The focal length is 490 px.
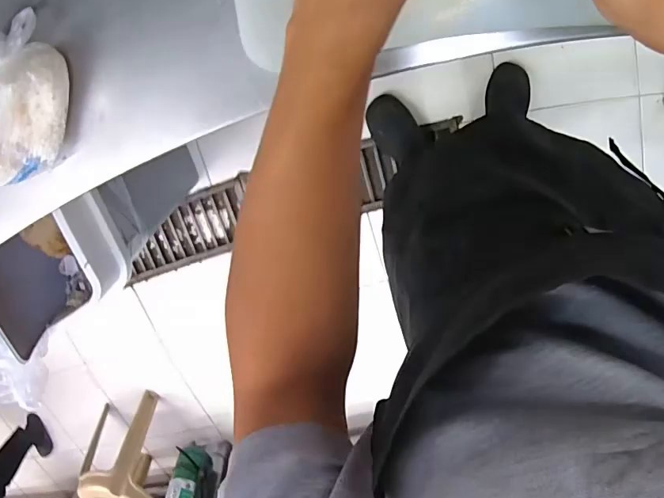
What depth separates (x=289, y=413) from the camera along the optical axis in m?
0.265

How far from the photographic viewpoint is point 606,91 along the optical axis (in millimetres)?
1107

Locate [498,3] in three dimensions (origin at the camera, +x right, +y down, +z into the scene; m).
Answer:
(0.111, -0.189, 0.318)

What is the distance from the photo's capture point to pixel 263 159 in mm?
240

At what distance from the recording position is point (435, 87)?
1.160 metres

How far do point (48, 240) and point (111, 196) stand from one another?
0.503ft

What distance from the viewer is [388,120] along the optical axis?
1.208 metres

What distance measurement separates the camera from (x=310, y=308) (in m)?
0.250

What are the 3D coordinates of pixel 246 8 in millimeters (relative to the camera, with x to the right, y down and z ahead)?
(-76, -179, 334)

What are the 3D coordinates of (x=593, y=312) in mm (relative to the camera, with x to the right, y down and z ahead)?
(135, 32, 225)

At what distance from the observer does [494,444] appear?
184 mm

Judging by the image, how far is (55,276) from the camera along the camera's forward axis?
83.1 centimetres

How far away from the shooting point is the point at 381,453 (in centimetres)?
22.6
